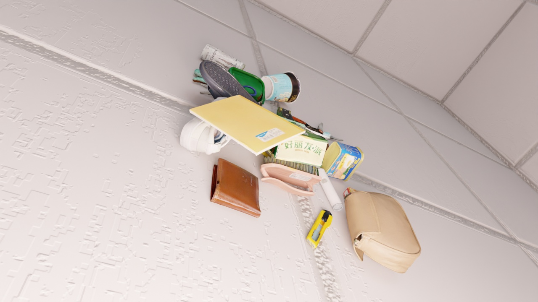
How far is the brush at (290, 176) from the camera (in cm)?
88.4
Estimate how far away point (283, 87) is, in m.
1.25
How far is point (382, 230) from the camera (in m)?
0.80
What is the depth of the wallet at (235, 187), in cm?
76.5
